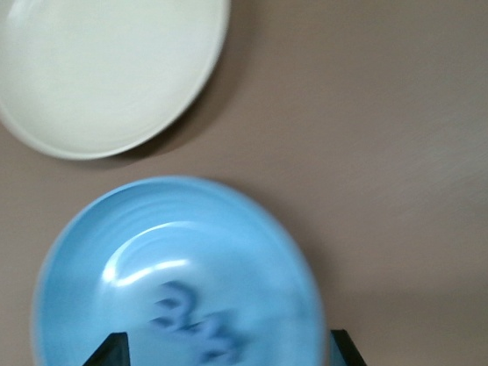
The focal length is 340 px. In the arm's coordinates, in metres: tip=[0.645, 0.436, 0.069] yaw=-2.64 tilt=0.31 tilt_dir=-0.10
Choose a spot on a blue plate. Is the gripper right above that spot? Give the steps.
Blue plate: at (174, 262)
Spot straight below the gripper: (259, 307)
Error right in the picture ≈ -0.062 m
Error up in the picture ≈ 0.028 m
Picture right, in the arm's axes = (cos(yaw), sin(yaw)) = (cos(-2.64), sin(-2.64)) = (-0.877, -0.481)
Picture up, in the arm's axes = (-sin(yaw), cos(yaw)) = (0.481, -0.877)
Move = error right × picture right + error up × picture up = -0.062 × (-0.877, -0.481) + 0.028 × (0.481, -0.877) = (0.068, 0.005) m
Goal = tip + move = (0.645, 0.436) + (0.068, 0.005) = (0.713, 0.441) m
Length of the move = √(0.068² + 0.005²) = 0.068 m
Lined up (within 0.02 m)? 0.068 ≥ 0.02, so no
